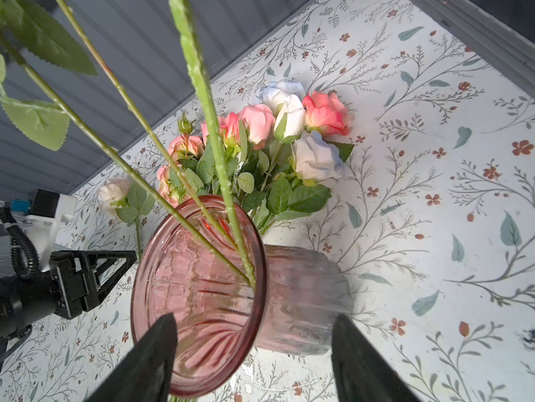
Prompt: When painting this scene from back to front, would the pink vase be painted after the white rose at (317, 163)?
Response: yes

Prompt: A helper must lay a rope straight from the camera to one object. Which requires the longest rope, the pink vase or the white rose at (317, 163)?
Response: the white rose

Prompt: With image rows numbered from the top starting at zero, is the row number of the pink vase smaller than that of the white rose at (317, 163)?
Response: no

